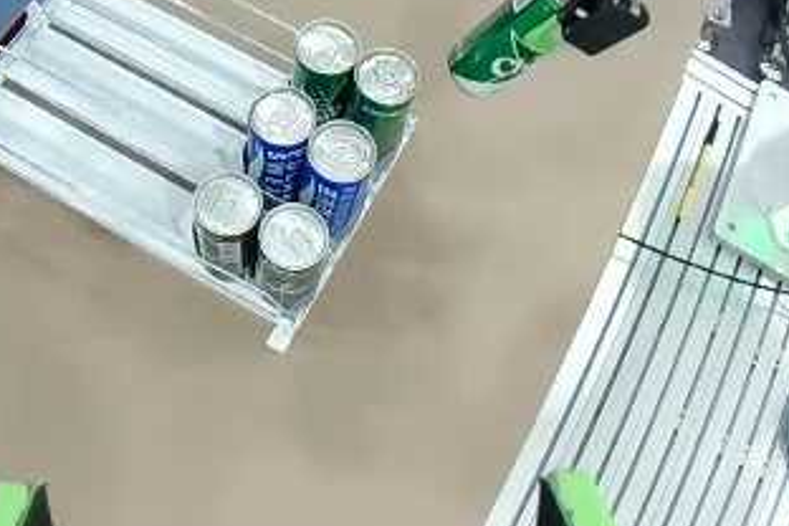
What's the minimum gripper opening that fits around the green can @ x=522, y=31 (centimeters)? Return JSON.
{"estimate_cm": 4.9}

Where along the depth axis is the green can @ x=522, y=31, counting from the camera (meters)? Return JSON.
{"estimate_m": 0.651}

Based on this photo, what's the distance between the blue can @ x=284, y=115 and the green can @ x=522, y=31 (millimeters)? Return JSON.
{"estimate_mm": 188}

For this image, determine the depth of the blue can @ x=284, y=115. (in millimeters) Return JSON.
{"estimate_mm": 680}

